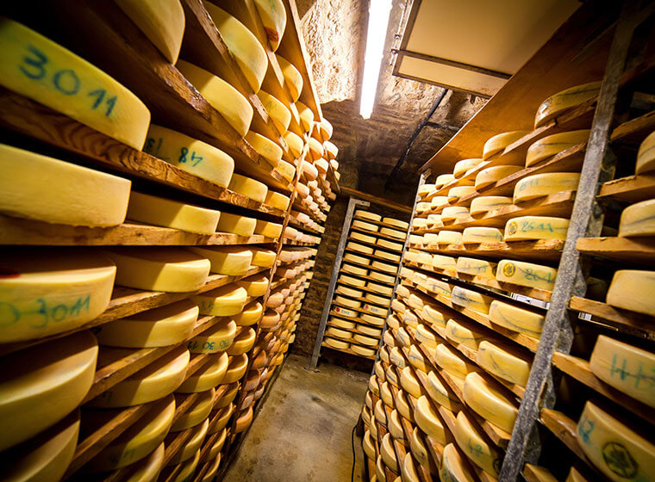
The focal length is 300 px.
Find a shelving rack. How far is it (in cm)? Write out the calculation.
Pixel: (366, 292)
Edge pixels: (315, 367), (370, 202)
Apparent size = sqrt((370 - 315)^2 + (367 - 202)^2) = 174 px
True size ≈ 224.2 cm
Distance = focal length * true size / apparent size = 300 * 224.2 / 174 = 386.6 cm
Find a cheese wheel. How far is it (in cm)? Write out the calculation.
Pixel: (151, 327)
Edge pixels: (97, 339), (197, 317)
Apparent size = sqrt((197 - 97)^2 + (339 - 317)^2) = 102 px
True size ≈ 33.3 cm
Distance = focal length * true size / apparent size = 300 * 33.3 / 102 = 97.9 cm
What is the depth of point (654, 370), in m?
0.734
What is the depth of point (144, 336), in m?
0.946
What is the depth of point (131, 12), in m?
0.685
